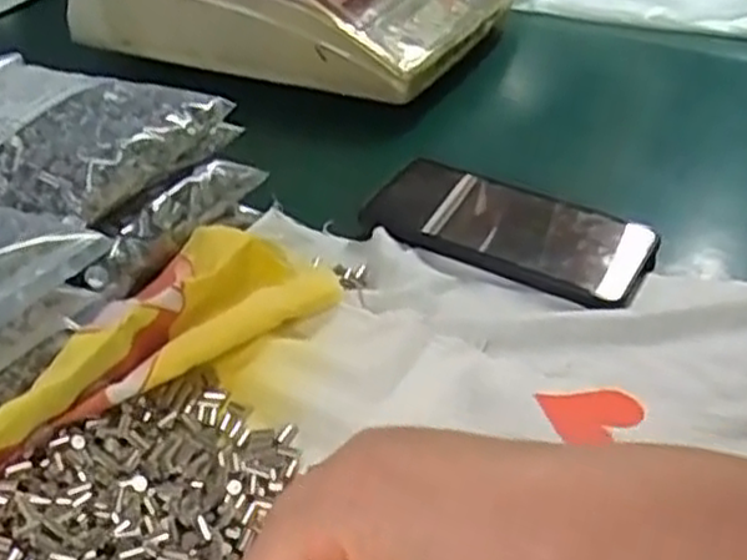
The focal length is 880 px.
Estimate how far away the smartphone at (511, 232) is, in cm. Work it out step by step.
Edges: (376, 192), (645, 275)
True size across the line of sight ~ 16.6 cm
Size in pixels = sqrt((645 - 376)**2 + (275 - 192)**2) = 282 px
Distance = focal length * true size / size in pixels = 880 * 16.6 / 282 = 51.8 cm
